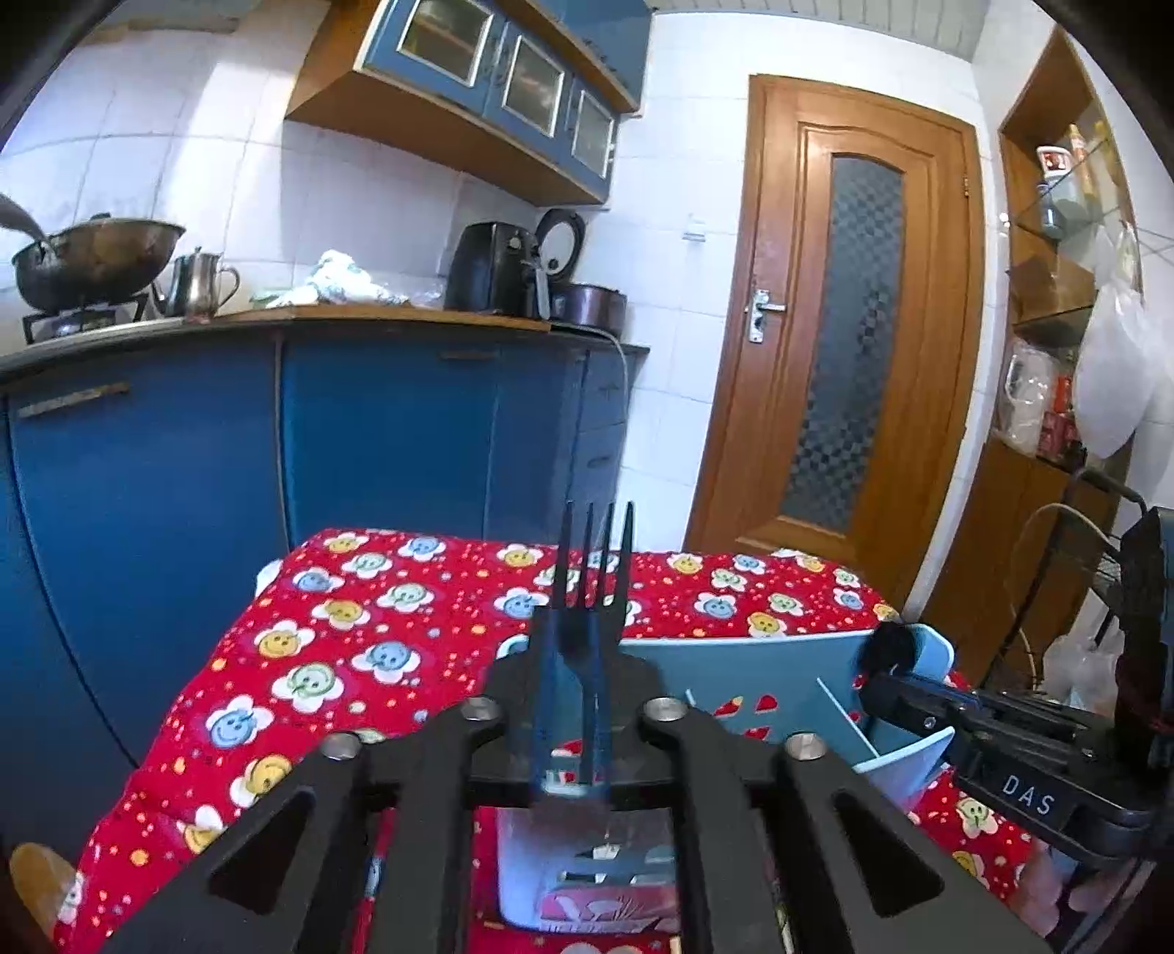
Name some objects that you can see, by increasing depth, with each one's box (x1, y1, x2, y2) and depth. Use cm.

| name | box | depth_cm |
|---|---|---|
| light blue plastic basket | [498, 625, 954, 933] | 15.6 |
| blue wall cabinet | [282, 334, 500, 543] | 67.6 |
| black air fryer | [444, 222, 539, 317] | 103.3 |
| blue wall cabinet | [485, 345, 587, 543] | 104.7 |
| blue wall cabinet | [562, 79, 618, 192] | 115.3 |
| wooden door | [688, 77, 982, 605] | 127.1 |

